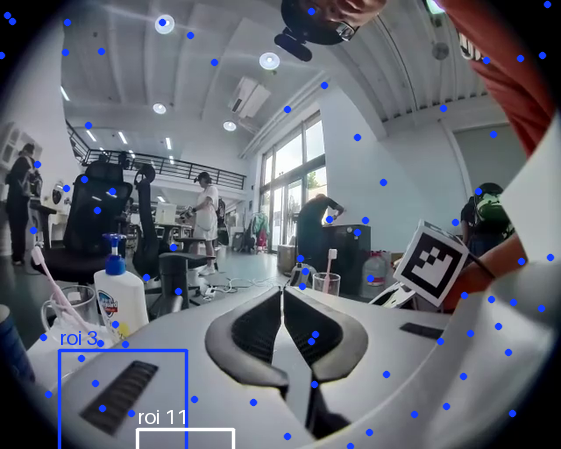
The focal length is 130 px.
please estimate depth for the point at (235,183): About 6.48 m.
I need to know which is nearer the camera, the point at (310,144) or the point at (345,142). The point at (345,142).
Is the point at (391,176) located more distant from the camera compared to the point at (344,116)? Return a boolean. False
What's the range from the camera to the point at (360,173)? About 2.22 m.
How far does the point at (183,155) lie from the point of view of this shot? About 4.95 m.
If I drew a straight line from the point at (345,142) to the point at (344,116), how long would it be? About 0.76 m.
